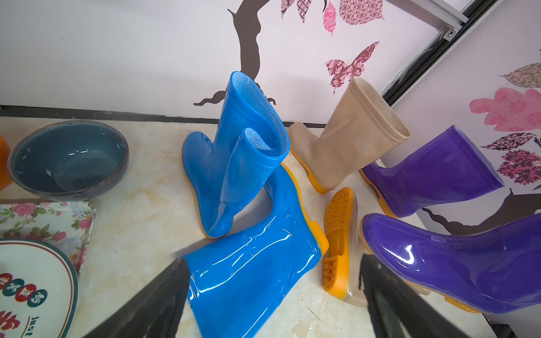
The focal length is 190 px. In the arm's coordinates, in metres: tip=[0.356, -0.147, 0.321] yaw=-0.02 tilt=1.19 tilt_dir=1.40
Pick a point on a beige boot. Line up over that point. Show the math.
Beige boot: pixel (365, 129)
Where the gripper would land: (208, 311)
Offset right in the image ≈ 0.231 m
Offset up in the image ≈ 0.273 m
Image right, in the arm's axes = (cos(yaw), sin(yaw)) = (cos(-0.02), sin(-0.02)) = (1.000, -0.020)
Image up, in the arm's axes = (-sin(yaw), cos(yaw)) = (0.020, 1.000)
Move = offset right × image right + offset up × image up = 0.231 × (1.000, -0.020) + 0.273 × (0.020, 1.000) = (0.236, 0.268) m
Target = tip + move = (0.356, -0.147) + (0.236, 0.268) = (0.592, 0.121) m
Distance to move = √(0.236² + 0.268²) = 0.357 m
Lined up before moving (within 0.02 m)? 0.357 ≥ 0.02, so no
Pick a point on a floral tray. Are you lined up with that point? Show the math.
Floral tray: pixel (59, 223)
Where the gripper would land: (208, 311)
Offset right in the image ≈ -0.254 m
Offset up in the image ≈ 0.101 m
Image right, in the arm's axes = (cos(yaw), sin(yaw)) = (cos(-0.02), sin(-0.02)) = (1.000, -0.020)
Image up, in the arm's axes = (-sin(yaw), cos(yaw)) = (0.020, 1.000)
Move = offset right × image right + offset up × image up = -0.254 × (1.000, -0.020) + 0.101 × (0.020, 1.000) = (-0.252, 0.106) m
Target = tip + move = (0.356, -0.147) + (-0.252, 0.106) = (0.104, -0.041) m
Distance to move = √((-0.252)² + 0.106²) = 0.273 m
Lined up (within 0.02 m)? 0.273 ≥ 0.02, so no
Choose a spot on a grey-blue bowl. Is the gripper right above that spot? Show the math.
Grey-blue bowl: pixel (68, 162)
Where the gripper would land: (208, 311)
Offset right in the image ≈ -0.286 m
Offset up in the image ≈ 0.193 m
Image right, in the arm's axes = (cos(yaw), sin(yaw)) = (cos(-0.02), sin(-0.02)) = (1.000, -0.020)
Image up, in the arm's axes = (-sin(yaw), cos(yaw)) = (0.020, 1.000)
Move = offset right × image right + offset up × image up = -0.286 × (1.000, -0.020) + 0.193 × (0.020, 1.000) = (-0.282, 0.199) m
Target = tip + move = (0.356, -0.147) + (-0.282, 0.199) = (0.074, 0.052) m
Distance to move = √((-0.282)² + 0.199²) = 0.345 m
Lined up (within 0.02 m)? 0.345 ≥ 0.02, so no
